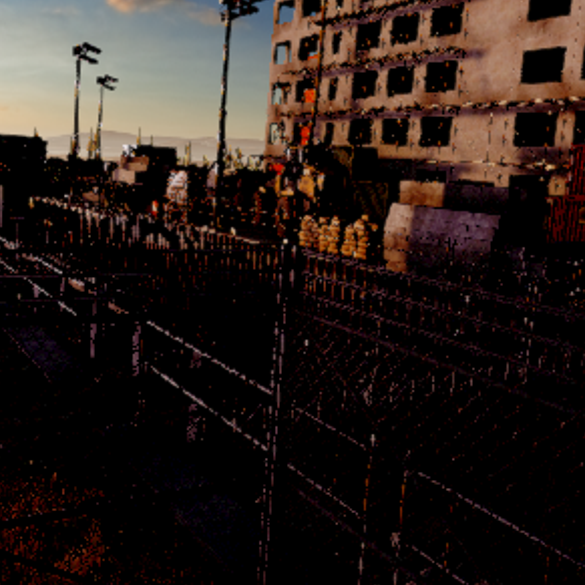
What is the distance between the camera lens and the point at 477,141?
153 feet

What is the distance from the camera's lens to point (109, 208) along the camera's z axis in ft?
132

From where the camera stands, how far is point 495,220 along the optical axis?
18842 millimetres

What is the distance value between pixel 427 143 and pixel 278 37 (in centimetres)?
2179

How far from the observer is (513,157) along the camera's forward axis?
4448cm

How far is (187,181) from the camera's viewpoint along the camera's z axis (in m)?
33.1

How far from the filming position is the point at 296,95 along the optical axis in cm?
6200

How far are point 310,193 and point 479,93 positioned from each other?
78.2 feet

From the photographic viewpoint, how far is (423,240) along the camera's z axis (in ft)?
68.4

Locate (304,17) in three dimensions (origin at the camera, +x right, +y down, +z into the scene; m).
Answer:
(1.00, -29.09, 65.95)

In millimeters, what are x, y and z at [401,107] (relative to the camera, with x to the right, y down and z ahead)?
(7957, -14292, 49354)

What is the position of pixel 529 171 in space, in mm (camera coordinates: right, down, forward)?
(15087, -8109, 43688)

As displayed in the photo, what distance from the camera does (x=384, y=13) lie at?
51941 millimetres

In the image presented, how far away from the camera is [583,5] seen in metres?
40.0
